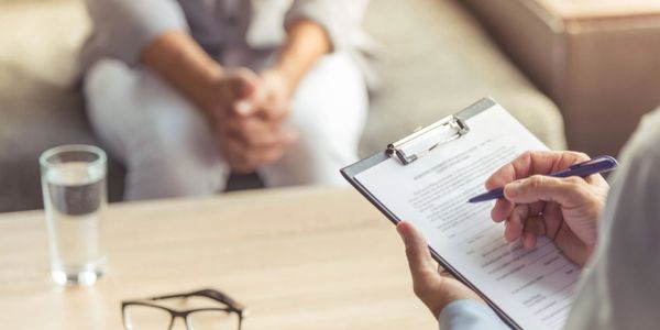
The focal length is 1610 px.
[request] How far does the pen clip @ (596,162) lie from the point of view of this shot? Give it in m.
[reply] 1.396 m
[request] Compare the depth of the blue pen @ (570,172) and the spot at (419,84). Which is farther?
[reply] the spot at (419,84)
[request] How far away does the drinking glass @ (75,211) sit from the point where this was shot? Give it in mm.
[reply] 1643 mm
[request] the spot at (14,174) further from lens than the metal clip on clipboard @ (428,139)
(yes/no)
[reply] yes
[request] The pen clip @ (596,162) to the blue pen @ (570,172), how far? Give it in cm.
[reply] 2.4 cm
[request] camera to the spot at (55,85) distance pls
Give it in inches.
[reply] 92.0 in
